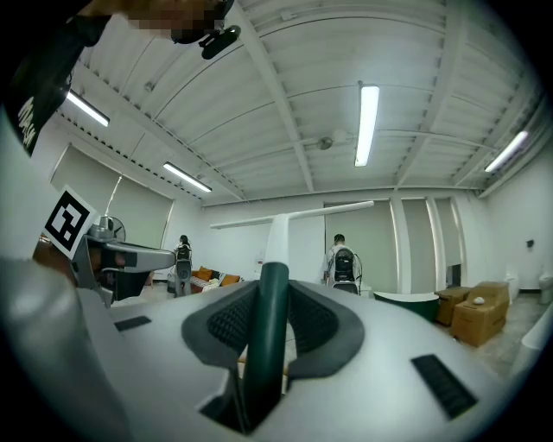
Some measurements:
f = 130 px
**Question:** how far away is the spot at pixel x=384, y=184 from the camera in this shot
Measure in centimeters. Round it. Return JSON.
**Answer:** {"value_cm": 223}

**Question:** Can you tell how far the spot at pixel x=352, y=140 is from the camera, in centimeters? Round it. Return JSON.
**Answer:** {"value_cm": 157}

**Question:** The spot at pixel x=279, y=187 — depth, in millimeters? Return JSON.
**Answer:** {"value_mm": 3184}

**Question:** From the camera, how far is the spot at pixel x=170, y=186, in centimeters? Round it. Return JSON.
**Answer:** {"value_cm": 328}

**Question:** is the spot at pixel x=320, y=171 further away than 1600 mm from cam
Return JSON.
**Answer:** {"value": true}

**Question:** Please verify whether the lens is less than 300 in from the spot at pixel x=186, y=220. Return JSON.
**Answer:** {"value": true}

